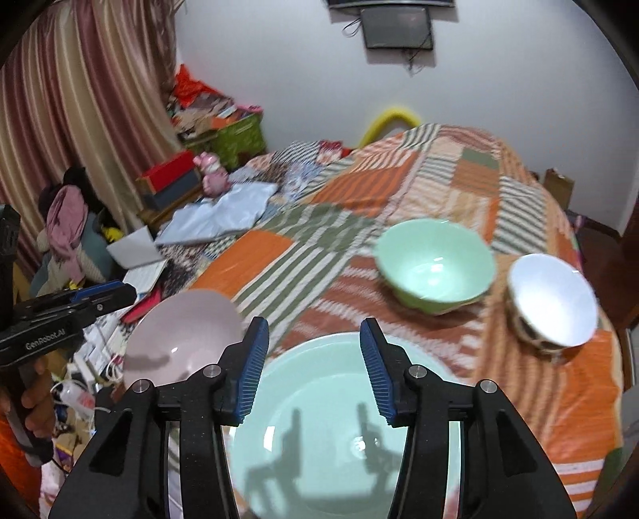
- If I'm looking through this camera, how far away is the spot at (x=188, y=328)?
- 0.266 m
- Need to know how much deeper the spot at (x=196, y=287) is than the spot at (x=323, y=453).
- 0.198 m
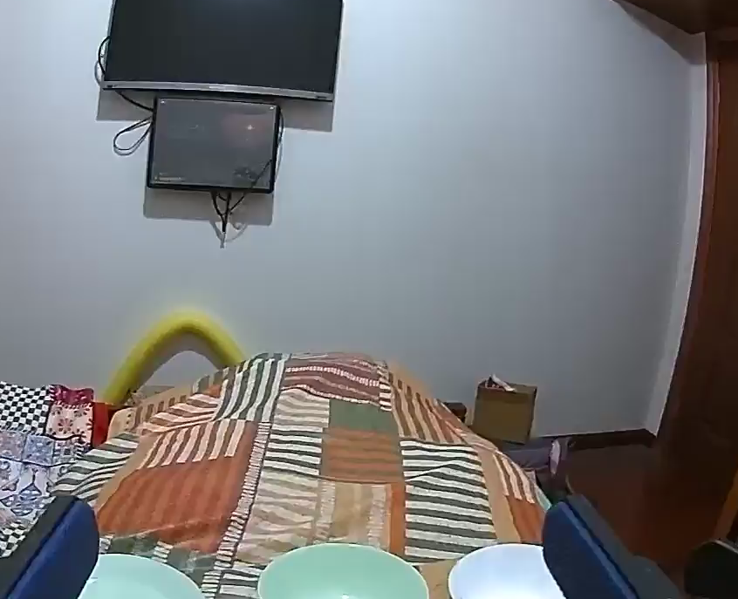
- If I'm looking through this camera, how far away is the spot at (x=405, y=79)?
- 1.719 m
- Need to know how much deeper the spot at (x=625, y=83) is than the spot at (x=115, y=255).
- 0.408 m
